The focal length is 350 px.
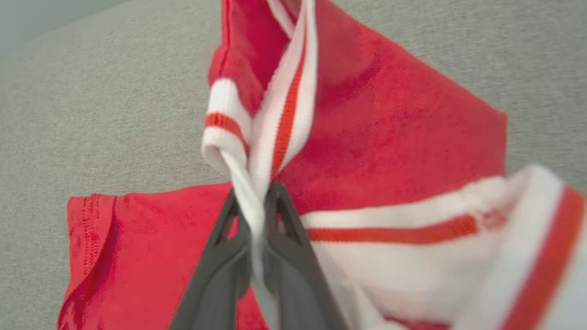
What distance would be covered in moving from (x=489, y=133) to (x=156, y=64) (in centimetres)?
26.3

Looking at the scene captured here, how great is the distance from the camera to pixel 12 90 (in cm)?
38.6

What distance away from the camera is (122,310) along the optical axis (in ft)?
0.75

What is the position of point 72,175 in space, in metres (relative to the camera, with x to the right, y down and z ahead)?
(-0.201, 0.010, 0.295)

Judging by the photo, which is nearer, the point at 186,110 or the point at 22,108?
the point at 186,110

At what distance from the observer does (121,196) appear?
0.26 m

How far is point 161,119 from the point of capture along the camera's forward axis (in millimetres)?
281

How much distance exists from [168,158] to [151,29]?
152 mm

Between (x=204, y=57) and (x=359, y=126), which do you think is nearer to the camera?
(x=359, y=126)

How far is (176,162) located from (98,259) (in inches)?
3.64

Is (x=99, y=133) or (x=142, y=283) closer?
(x=142, y=283)

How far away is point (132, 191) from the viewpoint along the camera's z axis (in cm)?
26.4

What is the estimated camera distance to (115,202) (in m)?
0.26

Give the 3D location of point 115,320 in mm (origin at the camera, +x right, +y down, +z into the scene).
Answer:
(-122, 108, 227)

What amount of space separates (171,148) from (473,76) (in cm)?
20.8

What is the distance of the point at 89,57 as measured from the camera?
349mm

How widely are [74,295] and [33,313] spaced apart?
0.07m

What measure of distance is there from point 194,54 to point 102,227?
162 mm

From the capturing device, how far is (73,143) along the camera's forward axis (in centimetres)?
30.9

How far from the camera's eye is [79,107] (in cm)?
32.5

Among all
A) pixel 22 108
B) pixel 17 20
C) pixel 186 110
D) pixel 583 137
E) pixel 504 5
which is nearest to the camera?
pixel 583 137

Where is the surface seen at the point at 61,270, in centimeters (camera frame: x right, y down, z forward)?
(-19.3, 8.9, 26.8)

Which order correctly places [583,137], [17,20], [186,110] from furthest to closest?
[17,20], [186,110], [583,137]
